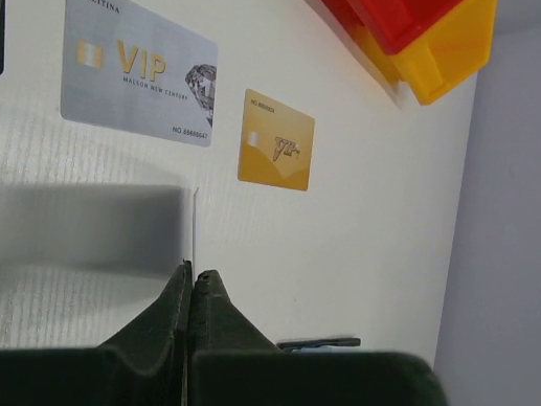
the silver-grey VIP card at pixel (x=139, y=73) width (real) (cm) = 5.3
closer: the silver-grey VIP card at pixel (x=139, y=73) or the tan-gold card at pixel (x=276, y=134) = silver-grey VIP card
